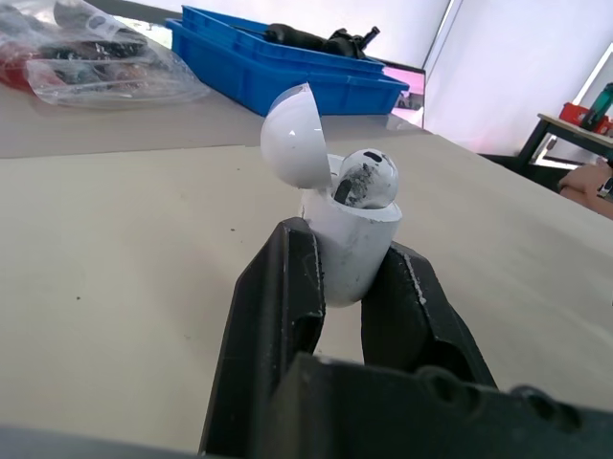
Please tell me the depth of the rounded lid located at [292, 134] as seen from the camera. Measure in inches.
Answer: Its depth is about 3.0 inches.
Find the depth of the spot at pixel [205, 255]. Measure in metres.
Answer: I'd say 0.217 metres.
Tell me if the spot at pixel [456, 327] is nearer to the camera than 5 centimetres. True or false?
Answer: False
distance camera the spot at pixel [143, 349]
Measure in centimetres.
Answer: It's about 15.7 centimetres away.
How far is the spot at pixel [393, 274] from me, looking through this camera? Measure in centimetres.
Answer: Looks like 7.4 centimetres.
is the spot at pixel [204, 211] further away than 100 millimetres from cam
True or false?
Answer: True
